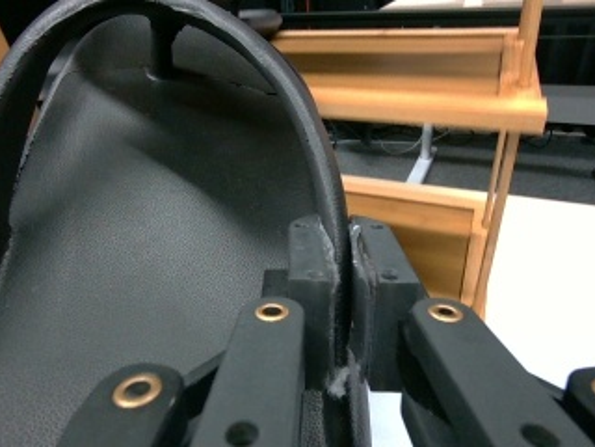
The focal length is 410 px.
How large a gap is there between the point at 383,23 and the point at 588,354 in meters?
1.19

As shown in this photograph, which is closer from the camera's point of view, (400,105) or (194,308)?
(194,308)

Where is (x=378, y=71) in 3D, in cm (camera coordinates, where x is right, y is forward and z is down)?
(5.8, 28.7, -10.8)

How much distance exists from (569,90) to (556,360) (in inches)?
67.84

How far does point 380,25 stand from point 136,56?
1236 mm

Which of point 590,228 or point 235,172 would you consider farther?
point 590,228

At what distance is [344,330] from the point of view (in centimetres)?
9.1

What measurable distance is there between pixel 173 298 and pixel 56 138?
0.317 feet

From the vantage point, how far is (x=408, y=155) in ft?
6.75

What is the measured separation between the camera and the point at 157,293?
0.463ft

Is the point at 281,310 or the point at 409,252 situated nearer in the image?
the point at 281,310

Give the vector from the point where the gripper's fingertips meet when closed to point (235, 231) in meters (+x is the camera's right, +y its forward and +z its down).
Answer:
(-0.033, 0.037, -0.003)

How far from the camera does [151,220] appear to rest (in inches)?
6.30

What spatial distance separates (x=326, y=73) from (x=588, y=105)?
1.79m

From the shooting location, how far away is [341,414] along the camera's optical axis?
0.09m

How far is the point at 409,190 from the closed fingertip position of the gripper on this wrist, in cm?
40.6

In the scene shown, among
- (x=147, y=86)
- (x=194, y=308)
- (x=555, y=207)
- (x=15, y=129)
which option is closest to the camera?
(x=194, y=308)

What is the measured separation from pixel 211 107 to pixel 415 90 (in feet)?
0.43

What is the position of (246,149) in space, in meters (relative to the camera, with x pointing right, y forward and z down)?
(-0.020, 0.162, -0.029)

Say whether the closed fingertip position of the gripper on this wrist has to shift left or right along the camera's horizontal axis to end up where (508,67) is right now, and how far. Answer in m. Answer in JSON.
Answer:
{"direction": "right", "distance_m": 0.122}

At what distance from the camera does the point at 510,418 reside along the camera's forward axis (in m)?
0.05

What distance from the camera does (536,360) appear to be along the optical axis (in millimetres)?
292

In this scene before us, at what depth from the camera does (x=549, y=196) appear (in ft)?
5.42

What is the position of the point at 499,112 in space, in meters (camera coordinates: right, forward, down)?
(0.097, 0.192, -0.053)

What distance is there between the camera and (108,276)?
14.8 cm

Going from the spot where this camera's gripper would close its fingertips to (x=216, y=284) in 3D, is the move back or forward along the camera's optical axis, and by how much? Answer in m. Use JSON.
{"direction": "forward", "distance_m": 0.027}

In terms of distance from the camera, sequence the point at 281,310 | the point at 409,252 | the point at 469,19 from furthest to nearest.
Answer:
the point at 469,19
the point at 409,252
the point at 281,310
